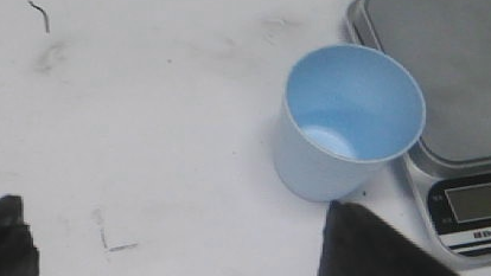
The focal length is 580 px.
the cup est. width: 9.6 cm
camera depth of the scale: 39.6 cm
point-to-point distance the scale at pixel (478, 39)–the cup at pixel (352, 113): 10.5 cm
